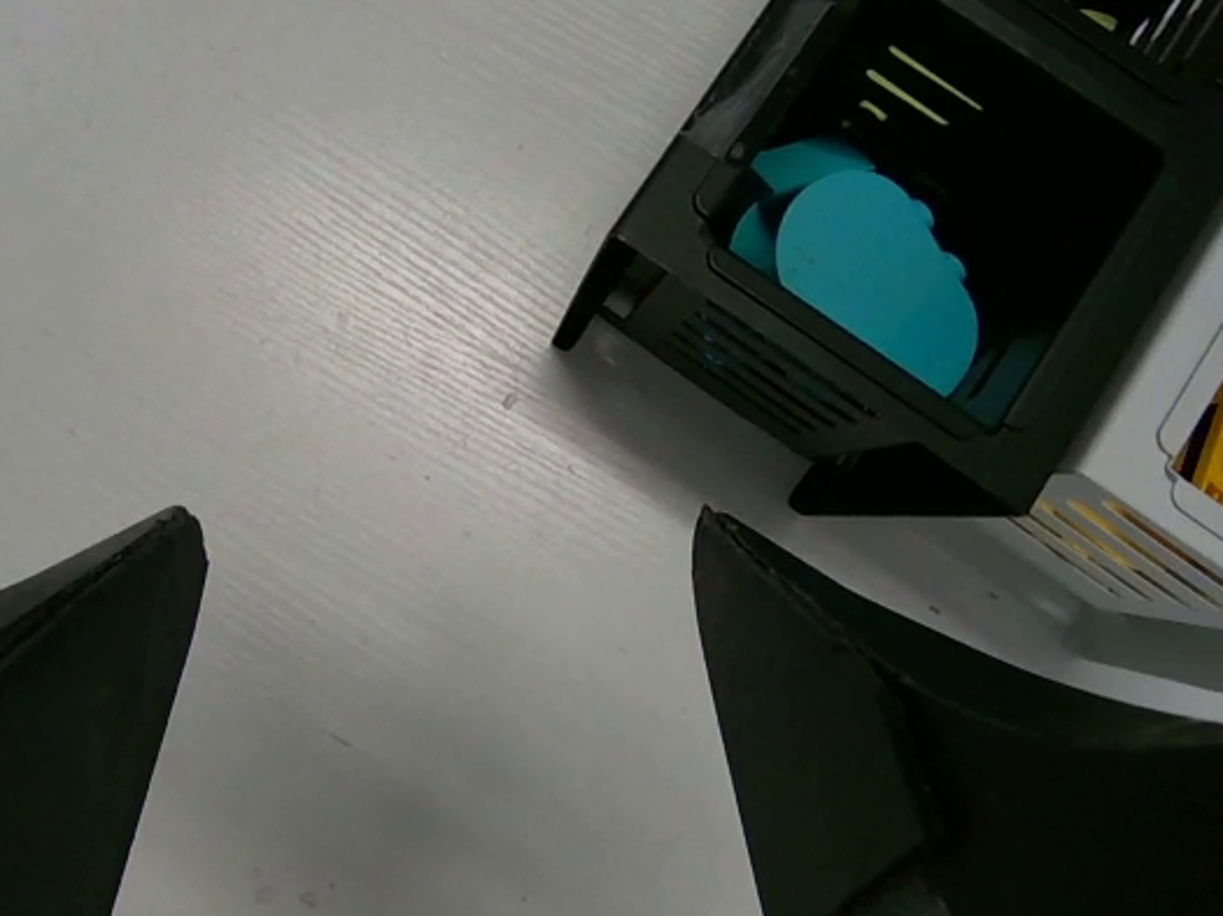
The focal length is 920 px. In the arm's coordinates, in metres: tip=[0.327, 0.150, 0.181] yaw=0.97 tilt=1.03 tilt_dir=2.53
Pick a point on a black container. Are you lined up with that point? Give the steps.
Black container: pixel (1061, 143)
Going straight down, the gripper lands at: (453, 545)
Error right in the picture ≈ 0.142 m
Error up in the picture ≈ 0.094 m
Picture right, in the arm's axes = (cos(yaw), sin(yaw)) = (cos(0.97), sin(0.97)) = (0.565, 0.825)
Picture up, in the arm's axes = (-sin(yaw), cos(yaw)) = (-0.825, 0.565)
Move = error right × picture right + error up × picture up = 0.142 × (0.565, 0.825) + 0.094 × (-0.825, 0.565) = (0.003, 0.170) m
Goal = tip + move = (0.327, 0.150) + (0.003, 0.170) = (0.330, 0.320) m
Length of the move = √(0.003² + 0.170²) = 0.170 m
Lined up (within 0.02 m)? 0.170 ≥ 0.02, so no
